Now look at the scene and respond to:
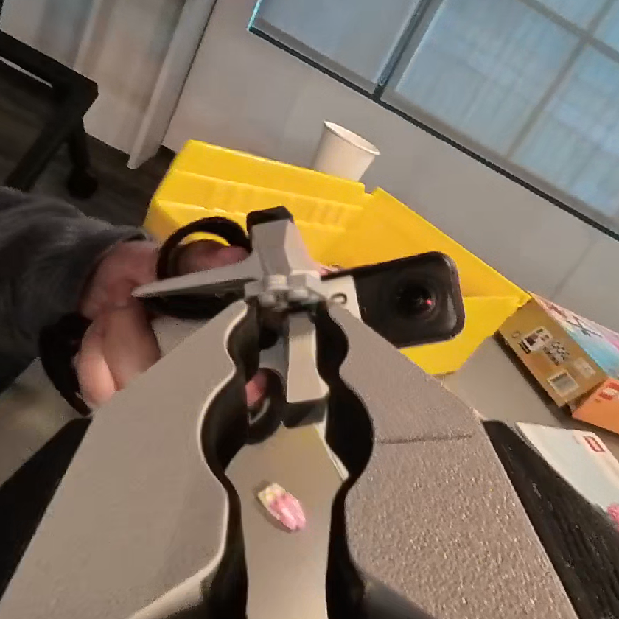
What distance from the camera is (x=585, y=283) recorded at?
11.068 feet

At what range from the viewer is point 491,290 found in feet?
1.960

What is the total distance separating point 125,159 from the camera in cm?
293.5

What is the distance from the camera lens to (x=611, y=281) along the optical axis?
3369 mm

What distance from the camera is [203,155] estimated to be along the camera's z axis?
0.475 m

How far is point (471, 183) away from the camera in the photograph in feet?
10.546

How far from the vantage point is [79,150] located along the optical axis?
2151 millimetres

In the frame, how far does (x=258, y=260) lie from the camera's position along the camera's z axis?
187 mm

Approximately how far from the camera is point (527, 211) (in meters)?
3.253
